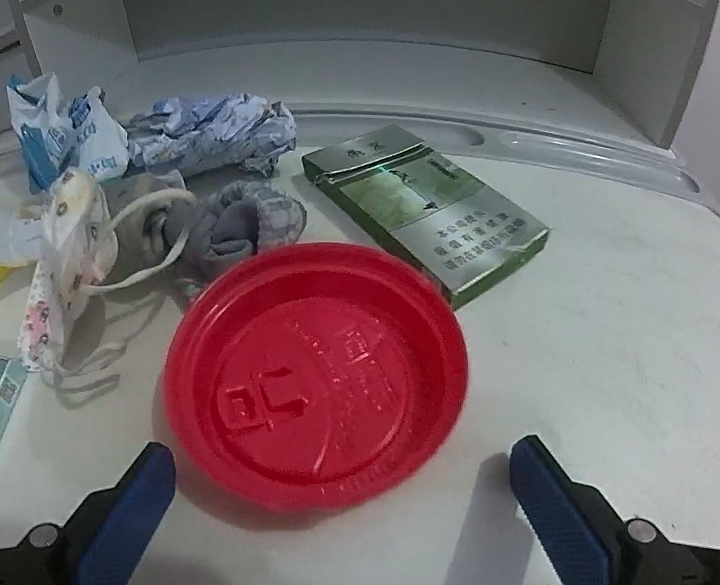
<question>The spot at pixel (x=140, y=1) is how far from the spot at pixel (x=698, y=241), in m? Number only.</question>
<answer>0.497</answer>
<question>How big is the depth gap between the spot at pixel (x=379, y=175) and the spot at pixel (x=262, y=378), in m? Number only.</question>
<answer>0.054</answer>
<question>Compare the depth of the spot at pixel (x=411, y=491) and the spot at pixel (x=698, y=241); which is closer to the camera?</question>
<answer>spot at pixel (x=411, y=491)</answer>
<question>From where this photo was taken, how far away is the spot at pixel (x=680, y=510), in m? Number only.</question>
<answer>0.096</answer>
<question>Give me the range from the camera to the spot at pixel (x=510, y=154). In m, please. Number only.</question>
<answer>0.218</answer>
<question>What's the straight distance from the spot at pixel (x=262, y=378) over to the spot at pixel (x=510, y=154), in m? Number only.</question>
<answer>0.180</answer>
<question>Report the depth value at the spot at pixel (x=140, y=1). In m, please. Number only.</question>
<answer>0.307</answer>
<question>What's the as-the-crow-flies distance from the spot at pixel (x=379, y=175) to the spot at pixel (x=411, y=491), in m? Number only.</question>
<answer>0.126</answer>
